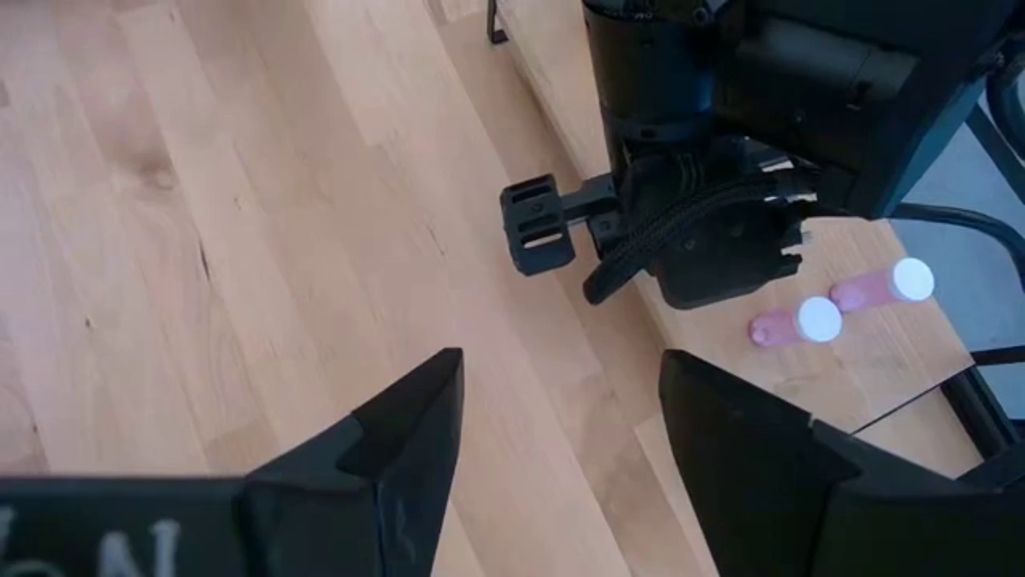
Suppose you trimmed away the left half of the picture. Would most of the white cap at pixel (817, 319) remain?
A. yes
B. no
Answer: A.
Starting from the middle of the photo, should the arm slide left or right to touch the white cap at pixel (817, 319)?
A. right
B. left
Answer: A.
